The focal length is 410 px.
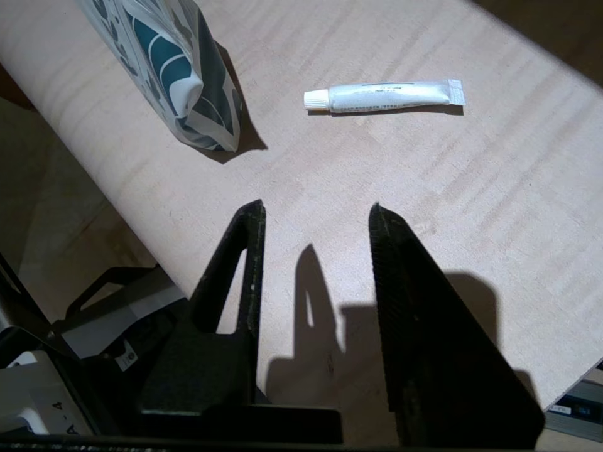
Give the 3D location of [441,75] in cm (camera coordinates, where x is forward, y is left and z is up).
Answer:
(20.0, -6.9, 7.4)

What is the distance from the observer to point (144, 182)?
22.6 centimetres

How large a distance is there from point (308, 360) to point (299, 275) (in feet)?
0.131

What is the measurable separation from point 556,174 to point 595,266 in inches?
1.65

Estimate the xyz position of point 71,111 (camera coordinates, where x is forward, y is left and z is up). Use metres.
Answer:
(0.247, 0.144, 0.072)

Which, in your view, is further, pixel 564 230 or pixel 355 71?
pixel 355 71

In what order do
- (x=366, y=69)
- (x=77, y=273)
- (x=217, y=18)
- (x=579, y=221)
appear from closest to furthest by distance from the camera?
(x=579, y=221) → (x=366, y=69) → (x=217, y=18) → (x=77, y=273)

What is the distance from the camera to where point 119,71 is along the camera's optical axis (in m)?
0.242

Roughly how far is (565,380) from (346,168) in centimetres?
13.0

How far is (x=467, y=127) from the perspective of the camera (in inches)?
7.61

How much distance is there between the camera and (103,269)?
1112mm

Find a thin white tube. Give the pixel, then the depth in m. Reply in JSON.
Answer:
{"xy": [382, 96], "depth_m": 0.194}

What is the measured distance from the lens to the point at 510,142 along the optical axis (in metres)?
0.188

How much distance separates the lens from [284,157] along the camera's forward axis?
210 mm

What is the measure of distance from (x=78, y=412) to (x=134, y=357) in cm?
39.9

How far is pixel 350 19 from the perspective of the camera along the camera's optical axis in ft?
0.707

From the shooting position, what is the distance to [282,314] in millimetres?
197

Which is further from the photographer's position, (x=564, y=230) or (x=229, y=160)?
(x=229, y=160)
